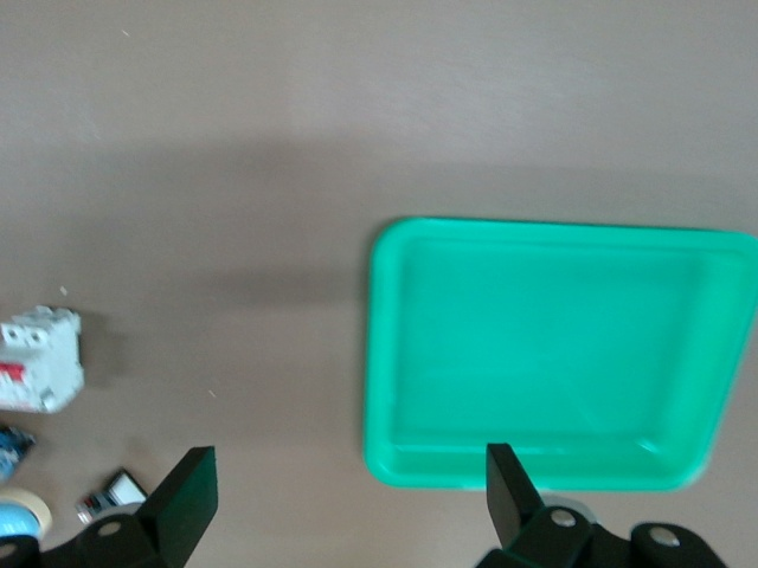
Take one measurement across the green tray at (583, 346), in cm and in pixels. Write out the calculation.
Real size: about 33.2 cm
Edge pixels: (367, 350), (736, 365)
Size in the image = sqrt((736 - 367)^2 + (365 - 350)^2) = 369 px
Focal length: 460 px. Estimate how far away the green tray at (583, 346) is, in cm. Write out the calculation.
Depth = focal length * real size / size in the image = 460 * 33.2 / 369 = 41.4 cm
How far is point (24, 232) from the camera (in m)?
0.384
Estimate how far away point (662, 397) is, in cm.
44.9
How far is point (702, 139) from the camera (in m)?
0.370
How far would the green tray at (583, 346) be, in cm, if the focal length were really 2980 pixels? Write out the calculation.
Depth = focal length * real size / size in the image = 2980 * 33.2 / 369 = 268.1 cm
